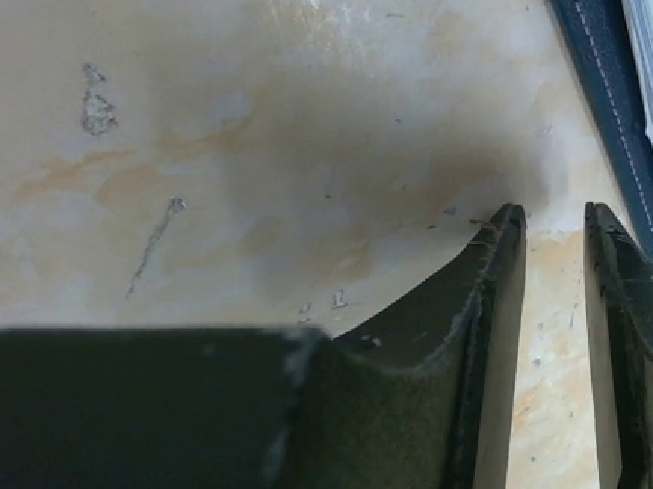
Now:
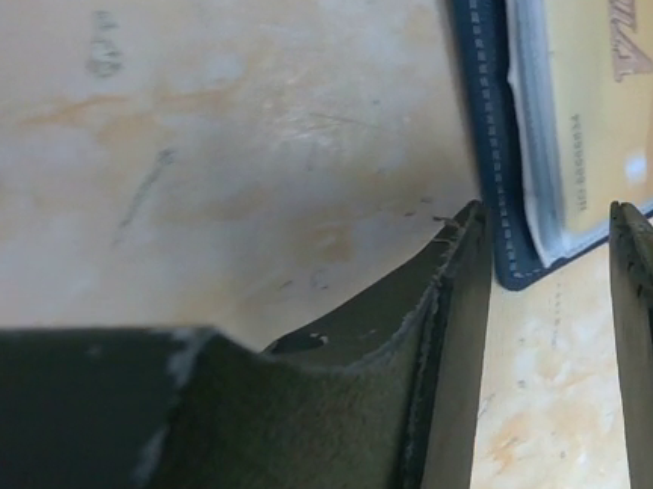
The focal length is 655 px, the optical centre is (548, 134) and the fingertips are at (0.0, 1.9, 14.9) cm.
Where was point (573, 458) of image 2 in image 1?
[582, 416]
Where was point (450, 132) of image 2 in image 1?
[479, 139]
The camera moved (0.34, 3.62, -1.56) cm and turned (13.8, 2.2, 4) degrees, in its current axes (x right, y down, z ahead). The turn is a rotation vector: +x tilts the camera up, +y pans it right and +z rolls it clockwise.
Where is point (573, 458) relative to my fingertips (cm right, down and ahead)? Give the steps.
In image 1: (582, 416)
Lens distortion: small
Without the rotation = (582, 416) rotated by (-13.8, -2.2, -4) degrees = (588, 625)
Disparity in y = 625 - 458 = 167 px
Pixels from centre = 625 - 134 = 491 px
Depth = (focal length * move down - pixels from centre * move ahead) / disparity = (655 * 3.62 - 491 * (-1.56)) / 167 = (2371.1 - (-765.96)) / 167 = 3137.06 / 167 = 18.8 cm
Right of the camera = (x - centre x) * depth / focal length = (573 - 548) * 18.8 / 655 = 0.7 cm
Down from the camera = (y - centre y) * depth / focal length = (458 - 134) * 18.8 / 655 = 9.3 cm
From the fingertips = (right, down, depth) - fingertips = (0.7, 9.3, 18.8) - (0.0, 1.9, 14.9) = (0.7, 7.4, 3.9) cm
Between the fingers? no
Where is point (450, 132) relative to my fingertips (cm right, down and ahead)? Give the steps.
In image 1: (479, 139)
Lens distortion: small
Without the rotation = (479, 139) rotated by (-13.8, -2.2, -4) degrees = (457, 306)
Disparity in y = 306 - 132 = 174 px
Pixels from centre = 306 - 134 = 172 px
Depth = (focal length * move down - pixels from centre * move ahead) / disparity = (655 * 3.62 - 172 * (-1.56)) / 174 = (2371.1 - (-268.32)) / 174 = 2639.42 / 174 = 15.2 cm
Right of the camera = (x - centre x) * depth / focal length = (450 - 548) * 15.2 / 655 = -2.3 cm
Down from the camera = (y - centre y) * depth / focal length = (132 - 134) * 15.2 / 655 = 0.0 cm
From the fingertips = (right, down, depth) - fingertips = (-2.3, 0.0, 15.2) - (0.0, 1.9, 14.9) = (-2.3, -1.9, 0.3) cm
Between the fingers? no
